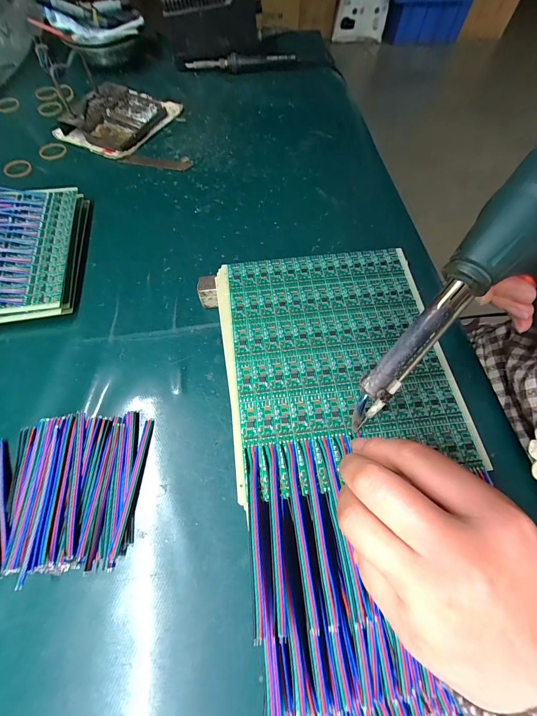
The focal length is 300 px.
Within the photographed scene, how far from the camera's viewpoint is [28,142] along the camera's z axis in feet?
1.810

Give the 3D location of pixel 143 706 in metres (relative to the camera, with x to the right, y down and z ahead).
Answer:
(-0.072, 0.200, 0.174)

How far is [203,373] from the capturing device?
27.0 centimetres

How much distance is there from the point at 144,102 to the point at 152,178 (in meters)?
0.167

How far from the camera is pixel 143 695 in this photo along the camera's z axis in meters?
0.176

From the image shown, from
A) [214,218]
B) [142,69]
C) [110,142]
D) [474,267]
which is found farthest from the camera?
[142,69]

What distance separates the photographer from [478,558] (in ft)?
0.366

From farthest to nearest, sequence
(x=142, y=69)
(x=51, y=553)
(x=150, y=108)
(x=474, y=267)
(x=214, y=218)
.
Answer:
(x=142, y=69) > (x=150, y=108) > (x=214, y=218) > (x=51, y=553) > (x=474, y=267)

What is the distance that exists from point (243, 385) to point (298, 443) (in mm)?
57

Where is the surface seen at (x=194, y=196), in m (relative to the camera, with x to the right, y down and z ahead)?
(-0.093, -0.203, 0.380)

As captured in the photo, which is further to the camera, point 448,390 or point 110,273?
point 110,273

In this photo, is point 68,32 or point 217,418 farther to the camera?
point 68,32

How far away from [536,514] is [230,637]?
0.233 m

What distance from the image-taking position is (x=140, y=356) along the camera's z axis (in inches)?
10.91

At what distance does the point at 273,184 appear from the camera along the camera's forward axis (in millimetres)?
392

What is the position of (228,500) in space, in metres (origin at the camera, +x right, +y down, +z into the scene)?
(-0.030, 0.105, 0.223)

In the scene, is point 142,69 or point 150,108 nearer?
point 150,108

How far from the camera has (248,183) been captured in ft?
1.300

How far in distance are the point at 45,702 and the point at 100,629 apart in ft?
0.135

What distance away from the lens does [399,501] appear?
0.418 feet

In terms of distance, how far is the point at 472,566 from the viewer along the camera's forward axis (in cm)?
11.1

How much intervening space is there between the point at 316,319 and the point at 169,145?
0.372 m

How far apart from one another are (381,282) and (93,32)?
641 millimetres
